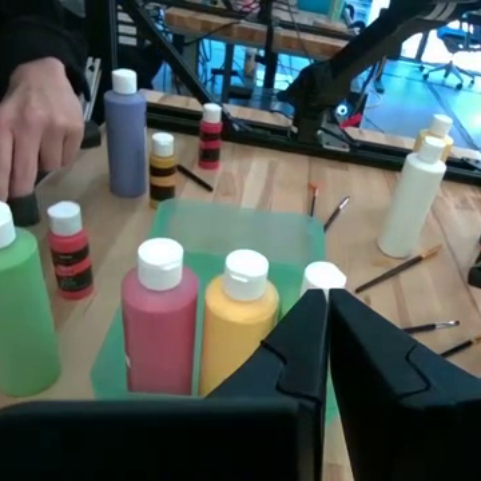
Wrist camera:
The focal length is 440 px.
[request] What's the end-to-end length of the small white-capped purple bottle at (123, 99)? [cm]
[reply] Around 16.4 cm long.
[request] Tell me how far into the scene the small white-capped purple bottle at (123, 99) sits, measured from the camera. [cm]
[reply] 52.2 cm.
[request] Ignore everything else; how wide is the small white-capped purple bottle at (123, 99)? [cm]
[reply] About 4.5 cm.
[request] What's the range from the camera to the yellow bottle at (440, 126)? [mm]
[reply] Roughly 596 mm.
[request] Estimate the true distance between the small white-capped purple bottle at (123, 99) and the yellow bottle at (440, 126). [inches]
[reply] Approximately 16.3 in.
